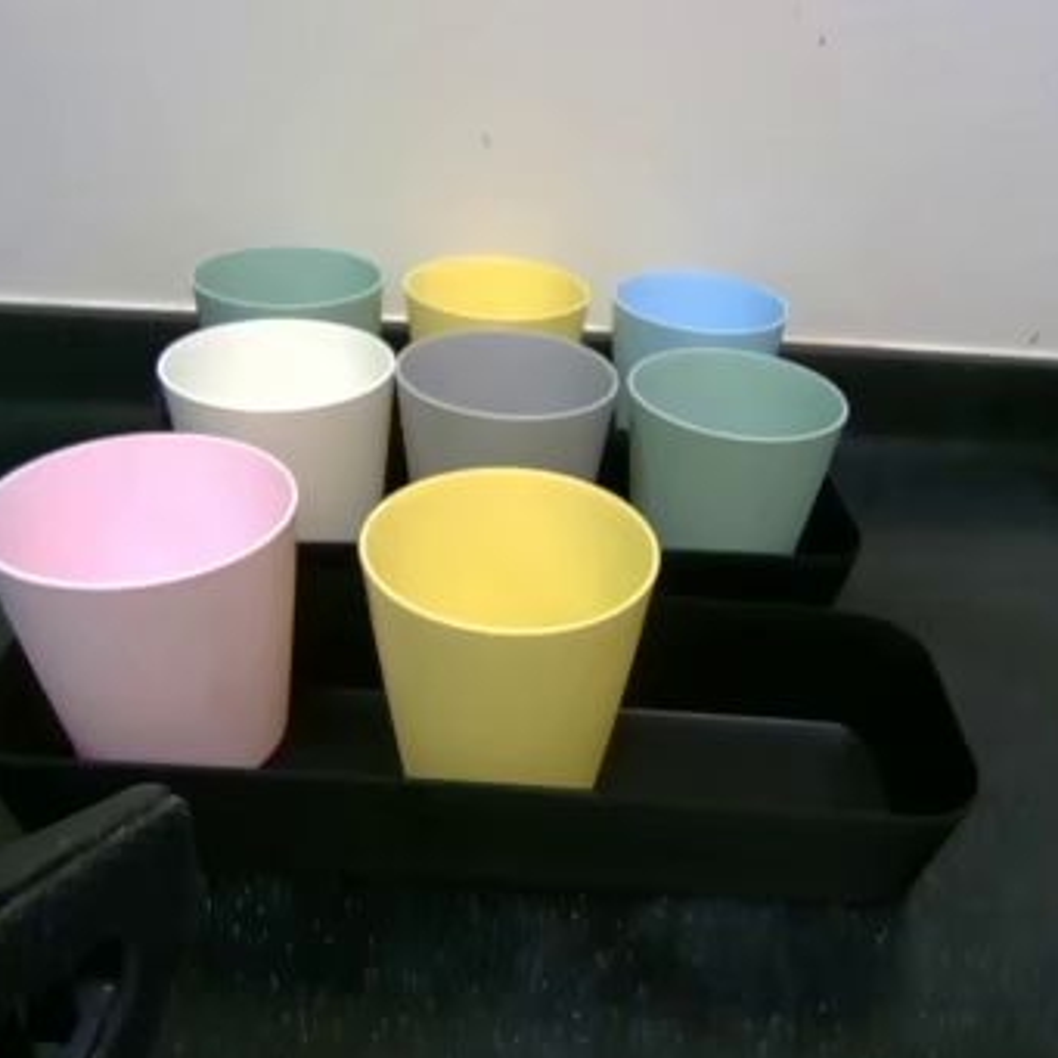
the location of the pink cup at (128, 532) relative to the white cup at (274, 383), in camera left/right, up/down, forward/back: 0.014 metres left, 0.060 metres down and 0.085 metres back
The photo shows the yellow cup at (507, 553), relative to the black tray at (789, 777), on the left.
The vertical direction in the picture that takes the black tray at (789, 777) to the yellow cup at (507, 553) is up.
